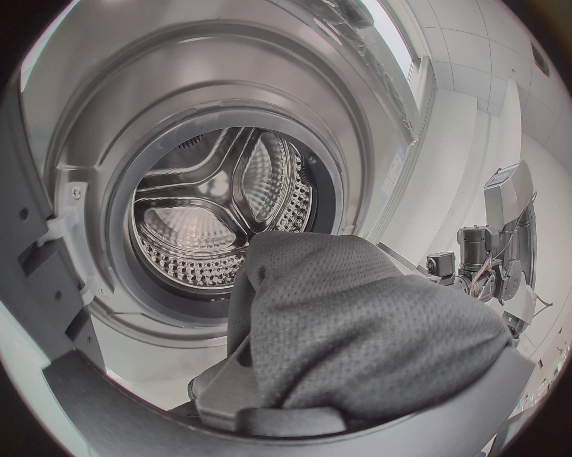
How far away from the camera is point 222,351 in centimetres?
27.1

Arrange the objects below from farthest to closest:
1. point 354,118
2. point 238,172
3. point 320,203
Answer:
point 238,172
point 320,203
point 354,118

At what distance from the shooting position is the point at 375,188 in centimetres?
26.0

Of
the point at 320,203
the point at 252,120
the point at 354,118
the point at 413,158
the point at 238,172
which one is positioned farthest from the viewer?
the point at 413,158

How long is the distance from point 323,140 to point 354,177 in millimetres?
95

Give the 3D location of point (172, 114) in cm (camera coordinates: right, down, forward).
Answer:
(-8.1, -8.1, 7.8)

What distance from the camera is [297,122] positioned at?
13.0 centimetres

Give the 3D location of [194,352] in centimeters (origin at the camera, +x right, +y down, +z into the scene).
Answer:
(-17.8, 24.3, 22.2)

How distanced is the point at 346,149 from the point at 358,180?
64 millimetres

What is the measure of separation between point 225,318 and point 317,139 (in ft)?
0.977

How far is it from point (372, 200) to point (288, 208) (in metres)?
0.304

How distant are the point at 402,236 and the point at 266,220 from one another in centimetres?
223.1

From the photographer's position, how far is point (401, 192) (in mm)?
1778

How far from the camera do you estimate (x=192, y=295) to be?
9.14 inches

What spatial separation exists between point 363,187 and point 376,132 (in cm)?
9.2

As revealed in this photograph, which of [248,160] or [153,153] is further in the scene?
[248,160]

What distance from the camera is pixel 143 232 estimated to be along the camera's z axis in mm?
311

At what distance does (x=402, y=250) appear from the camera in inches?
75.22

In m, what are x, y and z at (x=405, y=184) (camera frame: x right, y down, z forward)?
(1.667, -0.600, 1.763)

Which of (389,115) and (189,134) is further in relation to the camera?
(389,115)

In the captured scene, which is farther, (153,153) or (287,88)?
(287,88)

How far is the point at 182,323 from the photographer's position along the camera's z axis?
7.03 inches

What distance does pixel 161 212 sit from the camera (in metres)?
0.342
